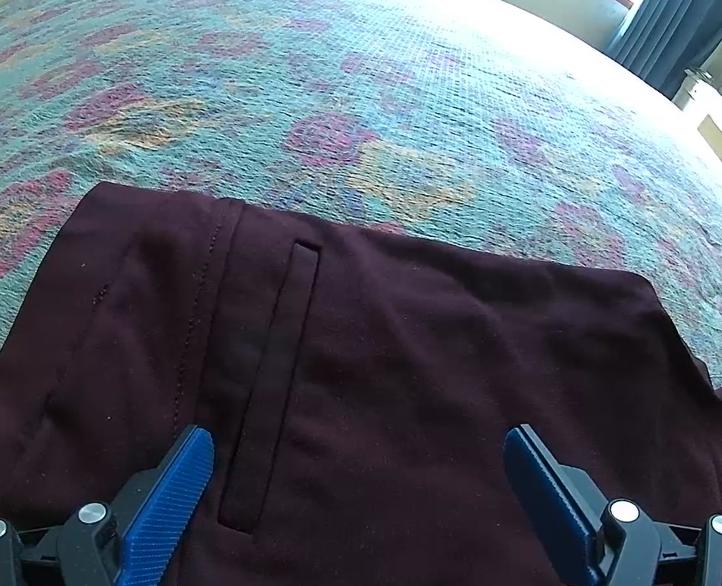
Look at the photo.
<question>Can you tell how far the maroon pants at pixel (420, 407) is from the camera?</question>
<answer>approx. 13.1 cm</answer>
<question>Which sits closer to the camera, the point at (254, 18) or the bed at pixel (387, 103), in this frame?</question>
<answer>the bed at pixel (387, 103)</answer>
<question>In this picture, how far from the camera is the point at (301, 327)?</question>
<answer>approx. 13.4 cm</answer>
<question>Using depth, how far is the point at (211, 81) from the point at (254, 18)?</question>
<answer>approx. 19.4 cm</answer>
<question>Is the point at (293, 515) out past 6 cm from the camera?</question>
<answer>yep</answer>
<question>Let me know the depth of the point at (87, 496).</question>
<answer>approx. 8.3 cm</answer>
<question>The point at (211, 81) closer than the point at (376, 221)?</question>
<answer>nope</answer>
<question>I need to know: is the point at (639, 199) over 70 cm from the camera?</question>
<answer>nope</answer>
